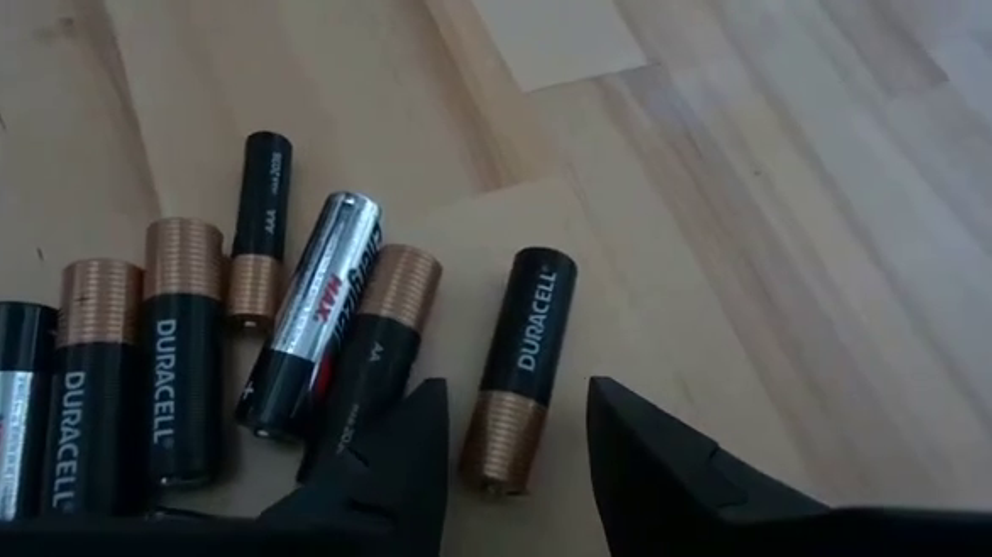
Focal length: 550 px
A person faces the camera. To push the black-and-copper battery near (x=535, y=312) toward the black-copper battery near (x=256, y=273), which way should they slide it, their left or right?
Answer: right
If the black-copper battery near (x=256, y=273) were shoved straight toward the black-and-copper battery near (x=535, y=312), which way would it slide in the camera's view, left or right?
Answer: right
